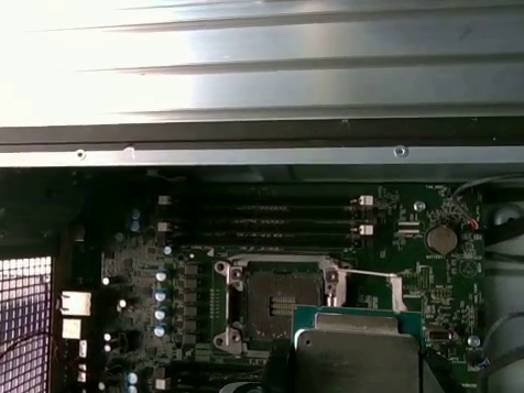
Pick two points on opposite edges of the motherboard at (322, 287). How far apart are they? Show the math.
Physical span ≈ 27.9 cm
Edges: (107, 302), (483, 277)
Apparent span = √((483 − 107)² + (302 − 277)²) = 377 px
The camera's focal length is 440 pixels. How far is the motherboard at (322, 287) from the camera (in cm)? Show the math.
Distance from the camera = focal length × physical span / apparent span = 440 × 27.9 / 377 = 32.6 cm
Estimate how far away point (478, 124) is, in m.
0.17
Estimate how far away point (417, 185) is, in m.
0.32
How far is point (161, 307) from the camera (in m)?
0.33
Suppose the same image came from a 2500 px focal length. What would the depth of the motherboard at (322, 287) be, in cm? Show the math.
Distance from the camera = focal length × physical span / apparent span = 2500 × 27.9 / 377 = 185.0 cm
